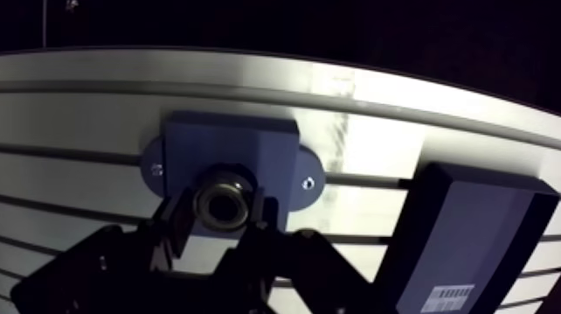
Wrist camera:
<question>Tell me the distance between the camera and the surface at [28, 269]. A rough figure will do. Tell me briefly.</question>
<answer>Maybe 25 cm.</answer>
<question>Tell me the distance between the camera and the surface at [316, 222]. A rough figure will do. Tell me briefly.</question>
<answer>Maybe 23 cm.</answer>
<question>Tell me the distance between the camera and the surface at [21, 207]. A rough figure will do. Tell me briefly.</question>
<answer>Maybe 22 cm.</answer>
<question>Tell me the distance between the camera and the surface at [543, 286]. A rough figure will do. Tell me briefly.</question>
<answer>Maybe 29 cm.</answer>
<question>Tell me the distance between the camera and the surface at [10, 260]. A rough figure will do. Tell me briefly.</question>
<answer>Maybe 25 cm.</answer>
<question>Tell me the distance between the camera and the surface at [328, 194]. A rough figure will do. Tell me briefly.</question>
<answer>Maybe 23 cm.</answer>
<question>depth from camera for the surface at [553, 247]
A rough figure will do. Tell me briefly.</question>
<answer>Looks like 27 cm.</answer>
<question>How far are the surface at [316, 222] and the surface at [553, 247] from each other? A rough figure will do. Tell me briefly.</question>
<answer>It's about 28 cm.</answer>
